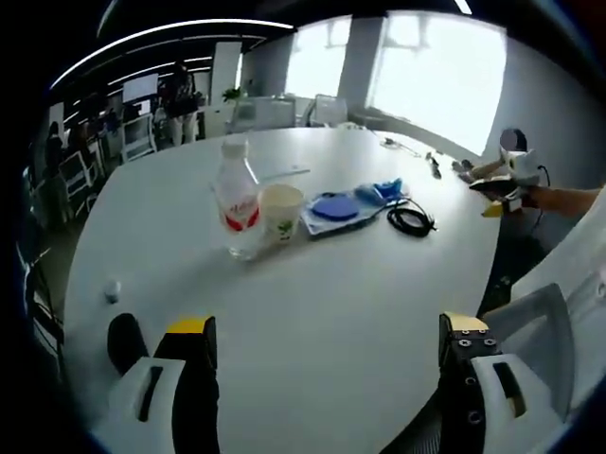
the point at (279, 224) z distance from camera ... 302 millimeters
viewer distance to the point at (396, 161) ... 848 millimeters
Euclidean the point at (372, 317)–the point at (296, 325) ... 102 millimeters
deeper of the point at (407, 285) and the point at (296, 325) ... The point at (407, 285)
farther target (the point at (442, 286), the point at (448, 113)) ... The point at (448, 113)
